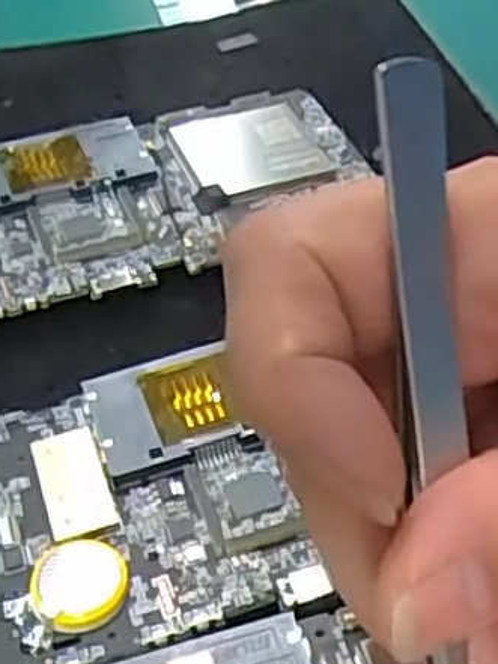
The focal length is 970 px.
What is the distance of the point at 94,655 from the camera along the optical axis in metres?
0.186

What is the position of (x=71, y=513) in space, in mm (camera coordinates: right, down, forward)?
(-39, 39, 208)

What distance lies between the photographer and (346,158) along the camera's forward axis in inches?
11.95

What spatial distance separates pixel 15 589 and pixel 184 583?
0.117 ft

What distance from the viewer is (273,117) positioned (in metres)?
0.314

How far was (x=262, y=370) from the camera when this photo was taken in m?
0.130

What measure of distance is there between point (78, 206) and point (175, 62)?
9.7cm

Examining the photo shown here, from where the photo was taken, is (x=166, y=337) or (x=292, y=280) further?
(x=166, y=337)

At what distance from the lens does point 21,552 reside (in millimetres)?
205

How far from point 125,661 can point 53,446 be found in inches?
2.31

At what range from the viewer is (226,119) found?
31.4 centimetres

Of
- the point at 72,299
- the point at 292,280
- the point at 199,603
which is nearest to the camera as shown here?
the point at 292,280

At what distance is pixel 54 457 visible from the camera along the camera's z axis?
0.726ft

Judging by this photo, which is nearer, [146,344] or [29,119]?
[146,344]

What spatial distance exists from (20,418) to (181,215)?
8.2cm

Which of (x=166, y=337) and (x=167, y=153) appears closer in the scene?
(x=166, y=337)

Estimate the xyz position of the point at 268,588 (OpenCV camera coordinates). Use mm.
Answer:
(4, 53, 196)

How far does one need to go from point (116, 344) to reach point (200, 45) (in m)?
0.151

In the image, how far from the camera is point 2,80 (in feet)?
1.143

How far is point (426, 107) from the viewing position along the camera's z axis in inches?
5.47

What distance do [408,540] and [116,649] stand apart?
0.082 meters

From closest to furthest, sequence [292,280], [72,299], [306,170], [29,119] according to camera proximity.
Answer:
1. [292,280]
2. [72,299]
3. [306,170]
4. [29,119]

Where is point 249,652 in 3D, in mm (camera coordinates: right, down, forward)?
(0, 62, 182)
